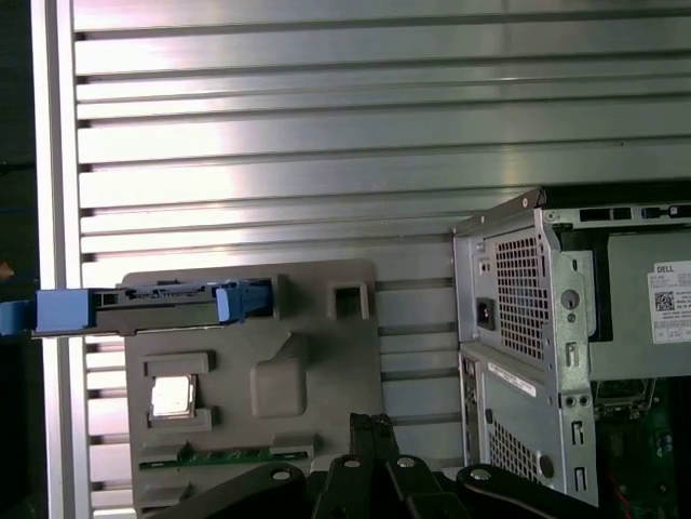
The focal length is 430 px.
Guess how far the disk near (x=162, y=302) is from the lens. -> around 22.0 cm
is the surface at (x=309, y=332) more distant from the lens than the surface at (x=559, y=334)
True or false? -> true
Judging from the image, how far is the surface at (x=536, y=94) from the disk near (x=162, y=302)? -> around 36.0 cm
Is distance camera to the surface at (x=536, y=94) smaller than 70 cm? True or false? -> true
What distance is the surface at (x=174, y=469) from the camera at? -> around 36.0 cm
